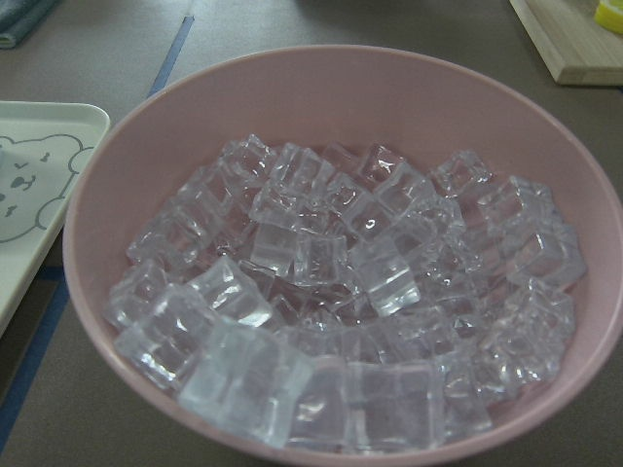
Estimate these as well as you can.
Depth to the spot at pixel [508, 413], please.
a: 13.4 cm
b: 3.3 cm
c: 6.6 cm
=> a
Estimate depth: the spot at pixel [43, 286].
a: 12.8 cm
b: 50.0 cm
c: 25.2 cm
d: 98.9 cm
=> c
How much distance separates the camera from the spot at pixel [390, 155]?
a: 51.4 cm
b: 106.6 cm
c: 24.7 cm
=> c
Report the depth value at the spot at pixel [167, 236].
a: 8.5 cm
b: 5.6 cm
c: 13.0 cm
d: 19.8 cm
=> d
Of the two, the spot at pixel [386, 389] and the spot at pixel [80, 419], which one is farther back?
a: the spot at pixel [386, 389]
b: the spot at pixel [80, 419]
=> b
I'd like the distance from the camera to the spot at pixel [111, 392].
a: 12.5 cm
b: 21.5 cm
=> b
